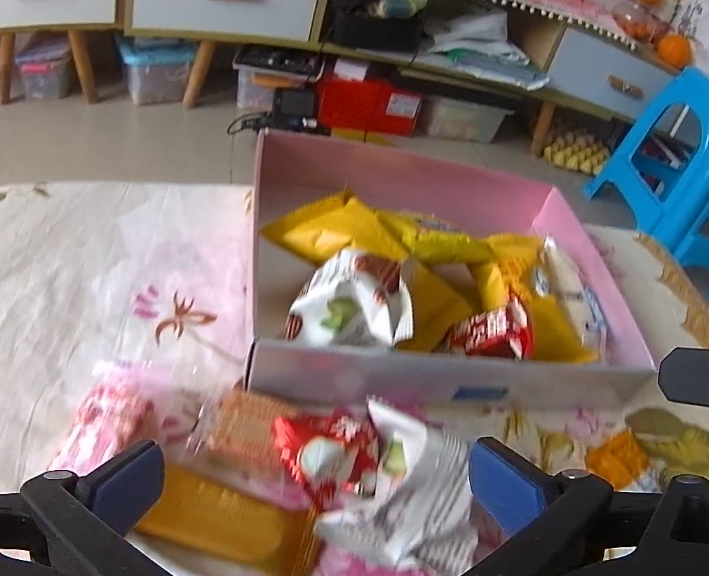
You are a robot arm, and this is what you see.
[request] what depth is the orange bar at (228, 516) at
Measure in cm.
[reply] The camera is 20.9 centimeters from the orange bar at (228, 516).
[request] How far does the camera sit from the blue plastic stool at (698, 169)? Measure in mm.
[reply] Roughly 929 millimeters from the viewpoint.
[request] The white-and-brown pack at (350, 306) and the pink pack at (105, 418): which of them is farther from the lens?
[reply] The white-and-brown pack sits farther back.
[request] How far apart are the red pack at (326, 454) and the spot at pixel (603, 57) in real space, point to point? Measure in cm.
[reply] roughly 123.9 centimeters
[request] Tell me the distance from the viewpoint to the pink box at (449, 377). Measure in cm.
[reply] 26.1 centimeters.
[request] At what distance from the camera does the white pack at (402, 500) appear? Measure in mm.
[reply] Somewhere near 205 millimeters.
